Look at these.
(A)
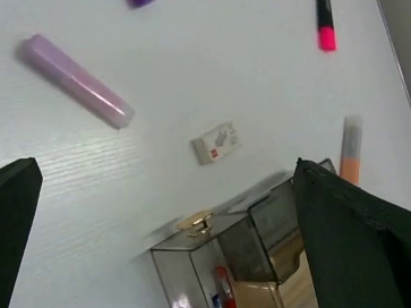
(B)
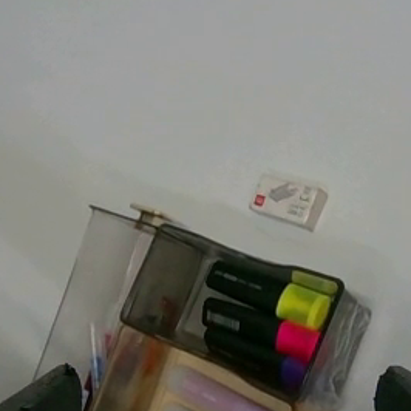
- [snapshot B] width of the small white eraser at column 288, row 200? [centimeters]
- 3.1 centimeters
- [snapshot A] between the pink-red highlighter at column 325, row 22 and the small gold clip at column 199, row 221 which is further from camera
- The pink-red highlighter
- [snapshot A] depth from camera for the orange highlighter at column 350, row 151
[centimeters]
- 66.2 centimeters
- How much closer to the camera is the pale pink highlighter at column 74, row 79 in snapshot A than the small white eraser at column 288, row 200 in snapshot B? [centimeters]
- 6.0 centimeters
